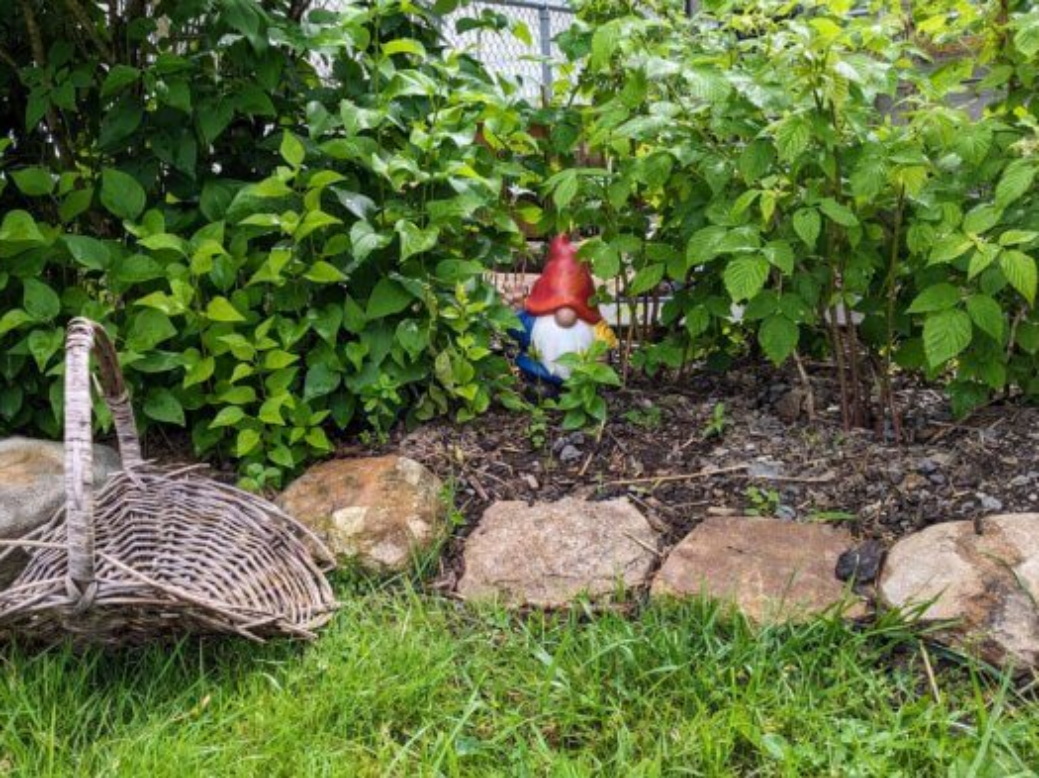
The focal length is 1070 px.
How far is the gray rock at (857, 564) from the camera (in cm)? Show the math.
Edge pixels: (836, 562), (882, 562)
Physical span ≈ 8.7 cm
Apparent span = 882 − 836 = 46 px
Distance = focal length × physical span ÷ apparent span = 1070 × 8.7 ÷ 46 = 202.4 cm
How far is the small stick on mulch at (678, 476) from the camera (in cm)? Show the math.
Edge pixels: (608, 485), (750, 466)
Physical span ≈ 33.2 cm
Apparent span = √((750 − 608)² + (485 − 466)²) = 143 px
Distance = focal length × physical span ÷ apparent span = 1070 × 33.2 ÷ 143 = 248.4 cm
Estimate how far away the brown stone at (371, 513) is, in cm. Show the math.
Edge pixels: (277, 503), (445, 503)
Physical span ≈ 38.1 cm
Apparent span = 445 − 277 = 168 px
Distance = focal length × physical span ÷ apparent span = 1070 × 38.1 ÷ 168 = 242.7 cm
